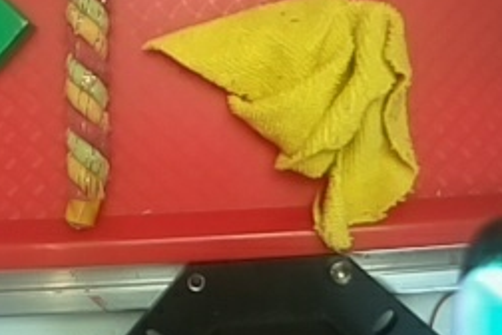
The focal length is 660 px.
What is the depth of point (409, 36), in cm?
30.7
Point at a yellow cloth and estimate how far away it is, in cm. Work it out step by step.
Pixel: (309, 94)
Edge pixels: (253, 9), (413, 184)
Apparent size = sqrt((413 - 253)**2 + (184 - 9)**2) = 237 px
True size ~ 10.6 cm
Distance = focal length * true size / apparent size = 660 * 10.6 / 237 = 29.5 cm
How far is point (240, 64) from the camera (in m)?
0.30
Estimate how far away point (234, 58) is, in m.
0.30
